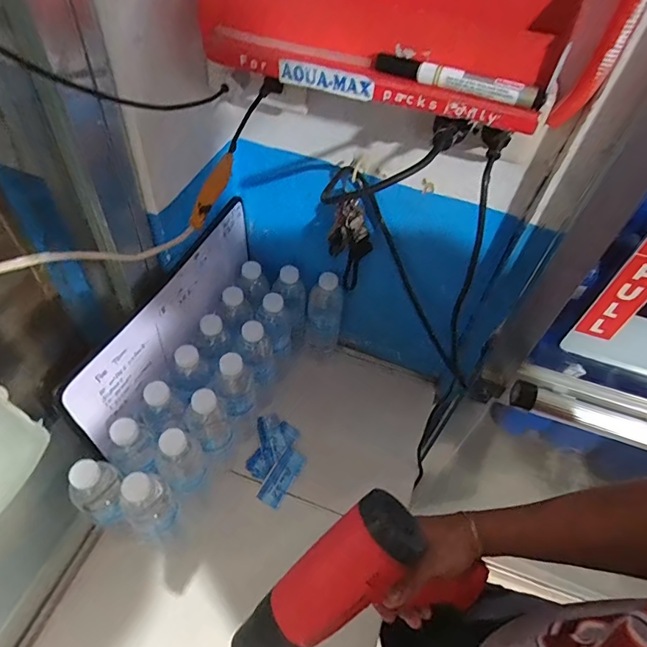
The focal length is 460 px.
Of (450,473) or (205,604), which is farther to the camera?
(450,473)

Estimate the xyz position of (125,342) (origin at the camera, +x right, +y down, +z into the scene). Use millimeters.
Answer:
(-249, 24, 571)

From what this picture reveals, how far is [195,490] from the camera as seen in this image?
65.9 centimetres

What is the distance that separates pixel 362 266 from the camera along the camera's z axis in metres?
0.726

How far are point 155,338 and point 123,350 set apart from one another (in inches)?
2.08

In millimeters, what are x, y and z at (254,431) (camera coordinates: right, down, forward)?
(-119, 187, 791)

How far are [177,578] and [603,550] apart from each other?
0.541 m

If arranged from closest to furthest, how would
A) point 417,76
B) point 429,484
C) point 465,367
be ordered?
point 417,76 → point 465,367 → point 429,484

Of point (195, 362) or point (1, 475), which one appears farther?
point (195, 362)

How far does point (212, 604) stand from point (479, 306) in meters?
0.581

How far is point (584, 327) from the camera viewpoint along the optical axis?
62.8 centimetres

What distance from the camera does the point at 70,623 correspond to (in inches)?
23.61

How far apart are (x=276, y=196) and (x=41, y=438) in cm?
45.1

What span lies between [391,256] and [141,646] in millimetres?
644

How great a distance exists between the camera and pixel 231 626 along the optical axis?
631mm

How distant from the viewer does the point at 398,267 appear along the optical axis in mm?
705

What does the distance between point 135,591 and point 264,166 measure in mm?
634

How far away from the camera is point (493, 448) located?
1791 millimetres

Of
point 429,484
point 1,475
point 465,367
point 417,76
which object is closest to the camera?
point 417,76

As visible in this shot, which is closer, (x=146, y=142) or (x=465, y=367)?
(x=146, y=142)

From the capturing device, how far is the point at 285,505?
73.2cm

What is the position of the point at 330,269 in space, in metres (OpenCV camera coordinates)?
(0.012, -0.089, 0.754)

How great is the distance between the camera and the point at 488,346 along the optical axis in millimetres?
735
